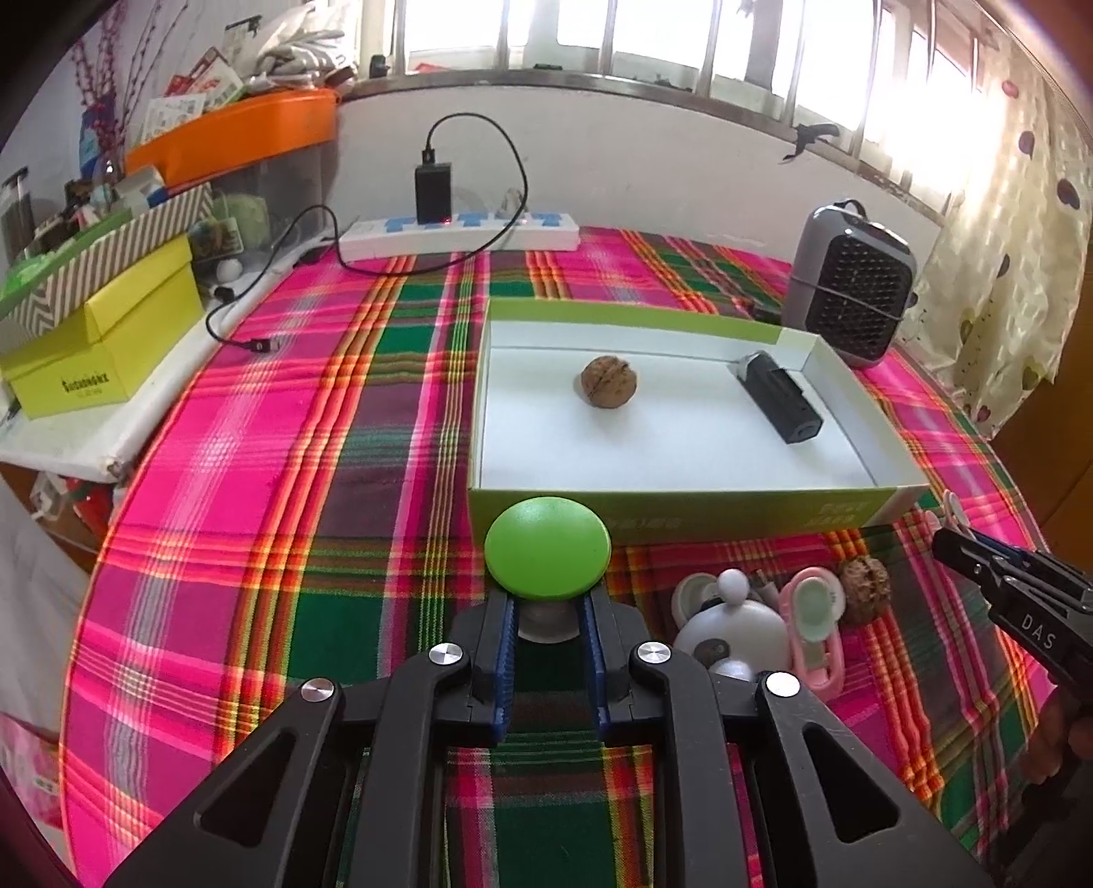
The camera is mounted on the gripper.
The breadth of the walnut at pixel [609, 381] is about 3 cm.
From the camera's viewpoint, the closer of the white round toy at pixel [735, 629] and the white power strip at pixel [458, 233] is the white round toy.
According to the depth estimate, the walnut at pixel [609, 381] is 21 cm from the camera.
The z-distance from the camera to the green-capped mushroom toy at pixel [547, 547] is 11 cm.
